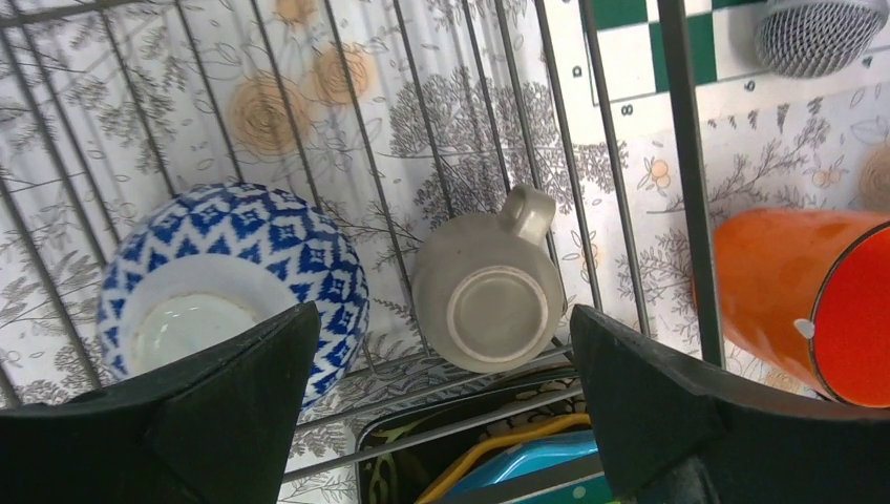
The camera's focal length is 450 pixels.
the upside-down small grey cup at (486, 299) width estimate: 6.0 cm
the upside-down small grey cup at (486, 299) depth (from camera): 17.4 cm
straight-line distance the upside-down small grey cup at (486, 299) to the blue-and-white patterned bowl at (226, 273): 9.7 cm
the blue-and-white patterned bowl at (226, 273) distance to camera: 16.5 cm
